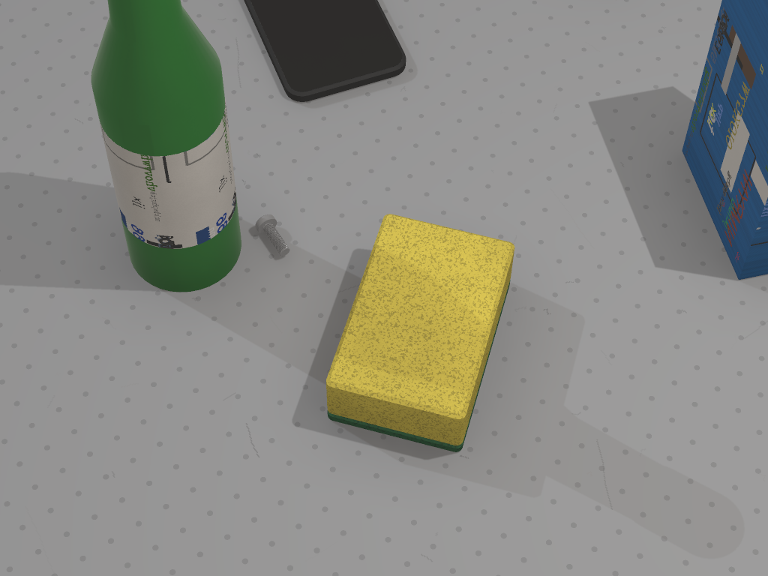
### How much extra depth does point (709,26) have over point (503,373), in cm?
13.1 centimetres

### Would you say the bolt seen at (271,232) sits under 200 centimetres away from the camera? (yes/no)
Yes

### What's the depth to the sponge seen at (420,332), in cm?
77.5 centimetres

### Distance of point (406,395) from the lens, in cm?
75.5 centimetres

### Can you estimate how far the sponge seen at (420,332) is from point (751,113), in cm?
19.4 centimetres

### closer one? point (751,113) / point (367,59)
Point (751,113)

